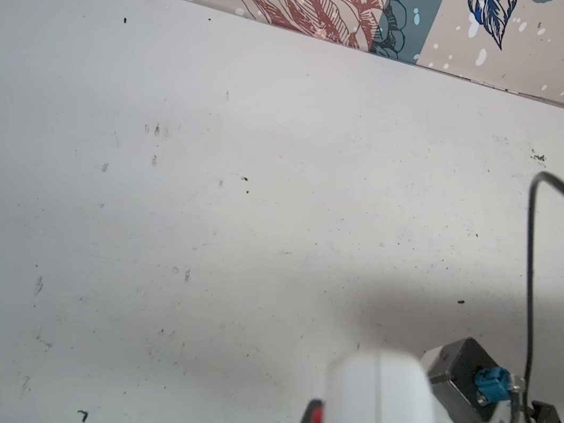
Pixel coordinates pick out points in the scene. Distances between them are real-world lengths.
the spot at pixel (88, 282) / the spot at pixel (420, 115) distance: 430 millimeters
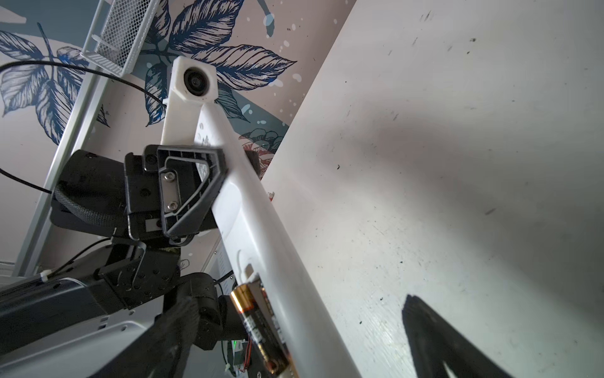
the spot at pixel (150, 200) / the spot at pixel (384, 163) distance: 260 millimeters
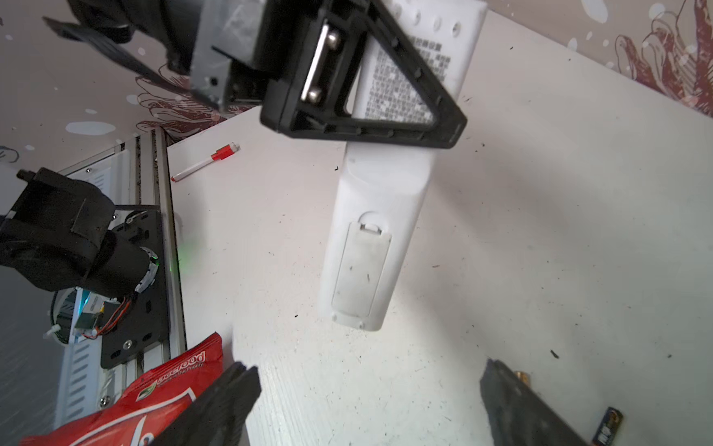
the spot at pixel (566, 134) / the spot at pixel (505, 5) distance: 377 millimeters
